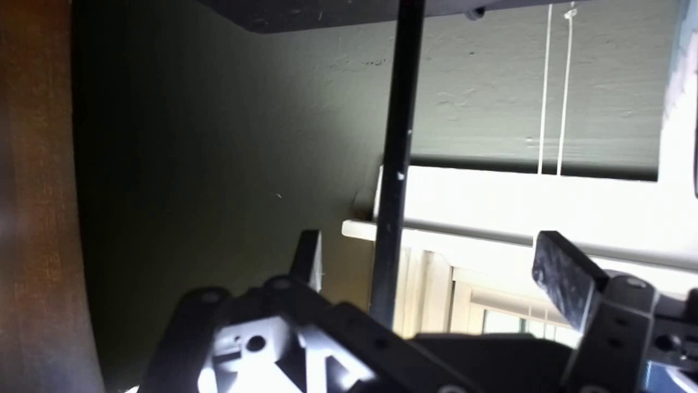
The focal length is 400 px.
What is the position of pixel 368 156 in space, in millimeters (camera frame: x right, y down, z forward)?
(18, -47, 450)

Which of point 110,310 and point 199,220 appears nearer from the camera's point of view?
point 199,220

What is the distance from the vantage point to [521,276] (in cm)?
40.2

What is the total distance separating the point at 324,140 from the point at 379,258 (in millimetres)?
326

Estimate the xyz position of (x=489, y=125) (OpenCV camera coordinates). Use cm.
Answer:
(13.0, -6.8, 37.8)

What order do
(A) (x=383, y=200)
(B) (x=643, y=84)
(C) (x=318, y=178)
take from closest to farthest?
(A) (x=383, y=200) < (B) (x=643, y=84) < (C) (x=318, y=178)

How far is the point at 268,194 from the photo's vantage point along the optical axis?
534mm

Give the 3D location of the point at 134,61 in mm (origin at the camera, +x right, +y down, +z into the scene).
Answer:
(-342, -214, 630)

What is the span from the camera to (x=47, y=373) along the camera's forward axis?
1.198ft

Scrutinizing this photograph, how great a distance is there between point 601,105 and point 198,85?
1.629 ft

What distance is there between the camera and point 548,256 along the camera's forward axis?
150 mm

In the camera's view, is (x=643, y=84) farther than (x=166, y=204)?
No

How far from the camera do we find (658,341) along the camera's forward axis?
0.113 meters

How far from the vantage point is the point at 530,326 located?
0.405m

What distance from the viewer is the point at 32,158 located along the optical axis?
13.23 inches

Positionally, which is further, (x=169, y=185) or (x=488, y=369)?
(x=169, y=185)

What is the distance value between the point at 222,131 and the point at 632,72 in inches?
18.73

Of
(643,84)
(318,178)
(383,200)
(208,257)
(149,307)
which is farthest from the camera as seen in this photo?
(149,307)

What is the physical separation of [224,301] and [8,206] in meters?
0.331

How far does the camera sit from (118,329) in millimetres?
765

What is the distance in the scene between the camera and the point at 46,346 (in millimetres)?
362

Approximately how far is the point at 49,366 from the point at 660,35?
58.5cm

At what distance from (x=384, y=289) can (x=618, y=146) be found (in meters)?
0.269
